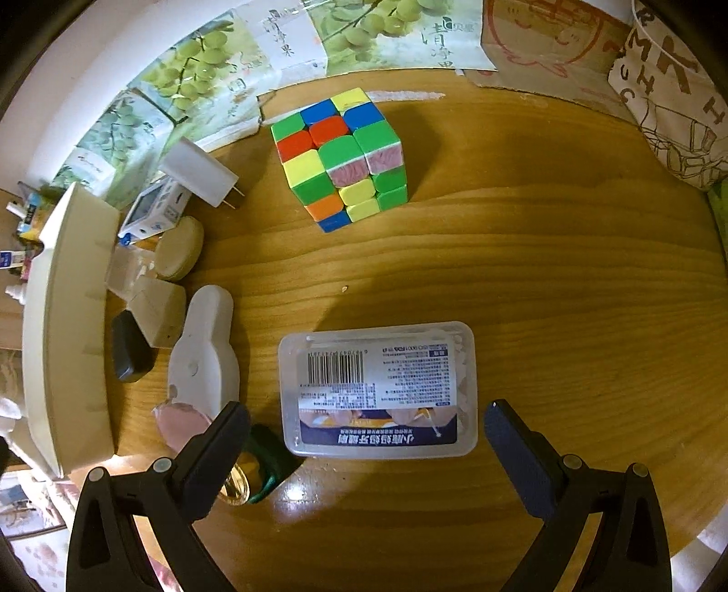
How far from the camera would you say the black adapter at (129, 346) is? Roughly 16.9 cm.
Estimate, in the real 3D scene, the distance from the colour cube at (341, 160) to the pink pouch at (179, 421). Roughly 19.6 cm.
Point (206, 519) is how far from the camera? Roughly 16.7 cm.
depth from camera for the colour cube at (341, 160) Roughly 11.2 cm.
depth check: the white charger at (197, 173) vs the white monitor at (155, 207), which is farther The white monitor.
